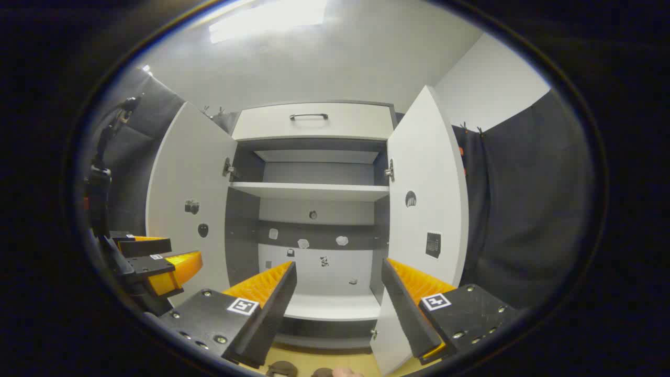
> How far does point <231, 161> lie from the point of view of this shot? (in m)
0.437 meters
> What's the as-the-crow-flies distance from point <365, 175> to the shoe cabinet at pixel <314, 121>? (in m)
0.364 meters
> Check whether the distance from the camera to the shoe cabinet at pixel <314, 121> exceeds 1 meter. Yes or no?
no
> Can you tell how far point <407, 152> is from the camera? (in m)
0.317 meters
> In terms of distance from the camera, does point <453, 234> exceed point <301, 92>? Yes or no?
no
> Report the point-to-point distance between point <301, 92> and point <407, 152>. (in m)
2.082 meters
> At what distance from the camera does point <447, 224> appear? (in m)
0.180 meters
